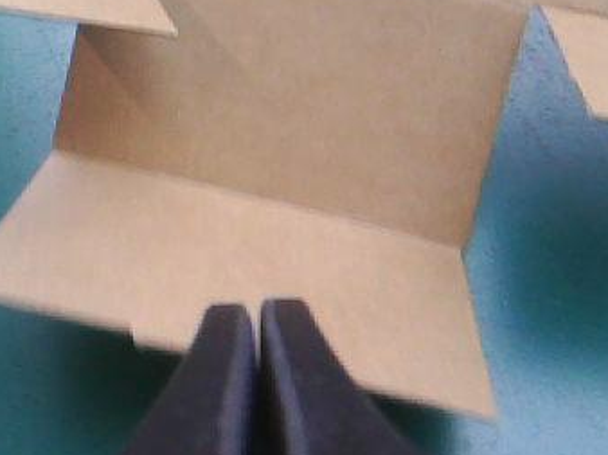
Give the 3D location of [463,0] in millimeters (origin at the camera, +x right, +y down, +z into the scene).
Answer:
(59, -85, 330)

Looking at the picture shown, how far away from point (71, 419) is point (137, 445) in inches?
10.99

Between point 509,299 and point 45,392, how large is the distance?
7.45 inches

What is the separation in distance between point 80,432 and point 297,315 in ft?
0.847

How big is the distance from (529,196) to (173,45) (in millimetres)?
172

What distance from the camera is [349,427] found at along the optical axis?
0.287 feet

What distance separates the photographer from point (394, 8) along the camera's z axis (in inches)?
12.99

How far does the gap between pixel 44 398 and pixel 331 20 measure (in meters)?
0.185

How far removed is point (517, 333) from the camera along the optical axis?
0.366 meters

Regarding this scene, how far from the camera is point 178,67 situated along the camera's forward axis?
1.106ft

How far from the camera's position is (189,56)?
1.101 feet

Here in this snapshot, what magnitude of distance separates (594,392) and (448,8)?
15.5 cm

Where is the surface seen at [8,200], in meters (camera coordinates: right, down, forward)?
(-0.135, -0.012, 0.399)

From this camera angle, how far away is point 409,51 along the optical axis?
1.103ft

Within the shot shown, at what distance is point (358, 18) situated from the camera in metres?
0.331

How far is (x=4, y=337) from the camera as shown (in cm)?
36.5

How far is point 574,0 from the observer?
33.2 cm

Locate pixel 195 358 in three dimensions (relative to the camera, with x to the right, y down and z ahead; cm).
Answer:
(-1.2, 1.4, 9.9)
